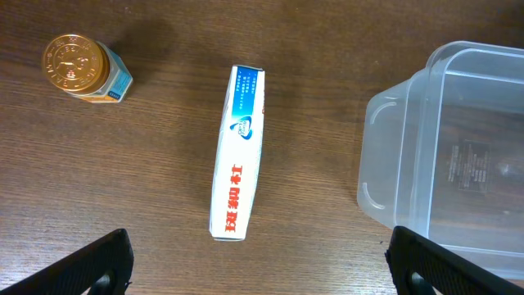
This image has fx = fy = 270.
(1) Which is more near to the fingers, the box at (239, 147) or the gold lid at (75, 61)?
Solution: box
